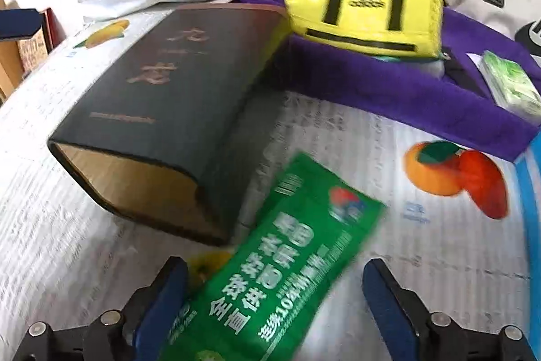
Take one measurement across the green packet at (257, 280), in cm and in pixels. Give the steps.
Real size: about 4.4 cm
Edge pixels: (227, 261), (313, 317)
Size in the image = sqrt((313 - 227)^2 + (317 - 261)^2) = 103 px
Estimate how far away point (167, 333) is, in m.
0.082
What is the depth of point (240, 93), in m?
0.095
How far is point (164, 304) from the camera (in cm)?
8.4
